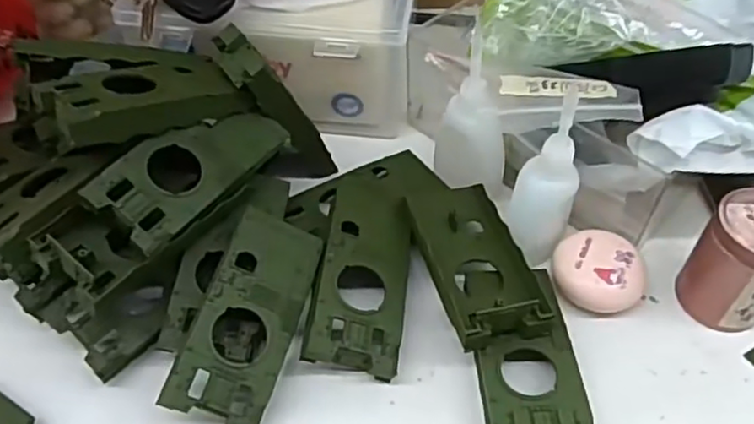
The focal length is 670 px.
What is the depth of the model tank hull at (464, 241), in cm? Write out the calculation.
Opposite edges: (449, 189), (523, 337)
Actual span ≈ 8.9 cm
Span in pixels = √((523 - 449)² + (337 - 189)²) = 165 px
Distance = focal length · actual span / span in pixels = 670 · 8.9 / 165 = 36.1 cm
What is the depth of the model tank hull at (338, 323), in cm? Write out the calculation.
Opposite edges: (382, 185), (344, 366)
Actual span ≈ 9.8 cm
Span in pixels = √((382 - 344)² + (366 - 185)²) = 185 px
Distance = focal length · actual span / span in pixels = 670 · 9.8 / 185 = 35.5 cm
